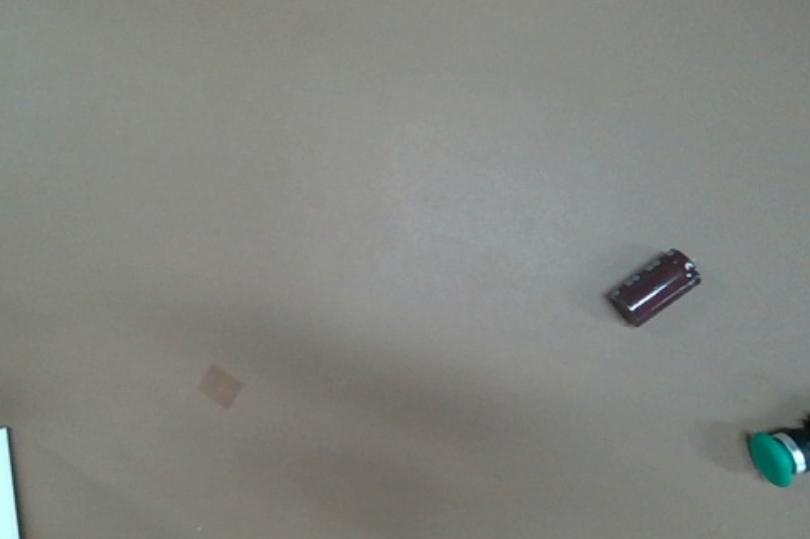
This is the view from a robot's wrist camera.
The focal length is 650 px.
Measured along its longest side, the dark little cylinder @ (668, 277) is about 0.05 metres.
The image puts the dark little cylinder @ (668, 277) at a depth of 0.42 metres.
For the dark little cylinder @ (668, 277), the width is 0.03 metres.
